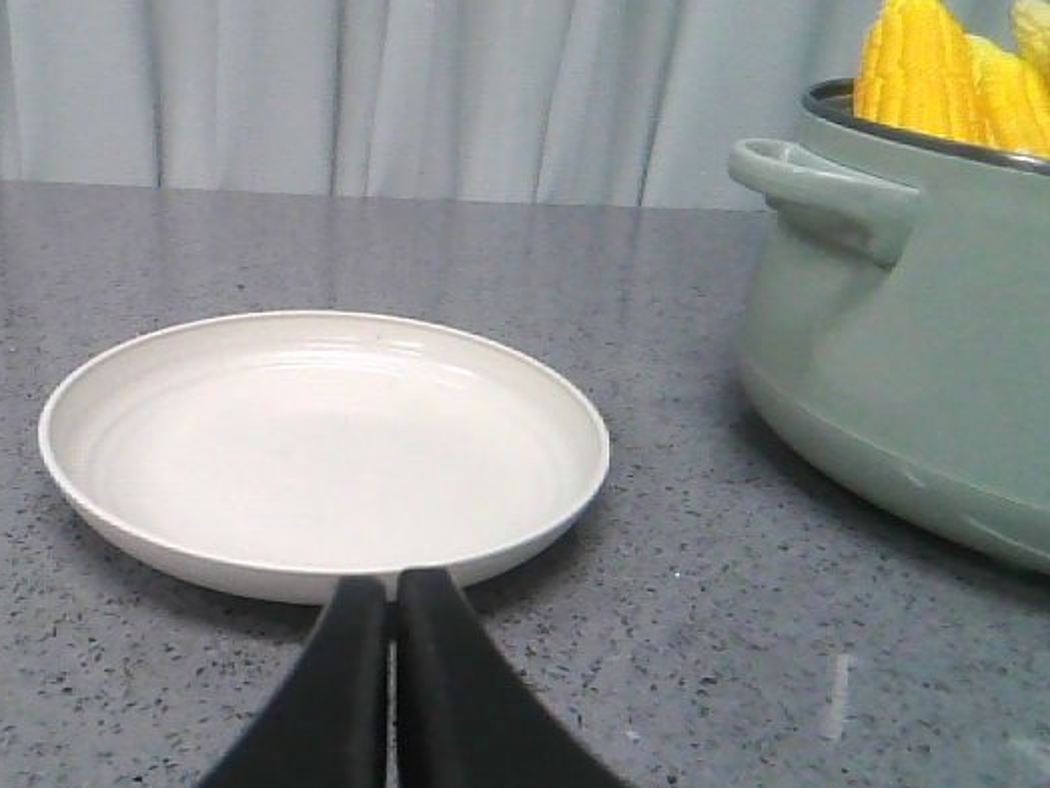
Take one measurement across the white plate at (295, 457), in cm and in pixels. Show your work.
Physical size: about 18.4 cm
Endpoints: (43, 457), (608, 457)
Apparent size = 608 - 43 = 565 px
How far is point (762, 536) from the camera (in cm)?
34.7
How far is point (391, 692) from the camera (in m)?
0.104
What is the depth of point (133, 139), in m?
0.734
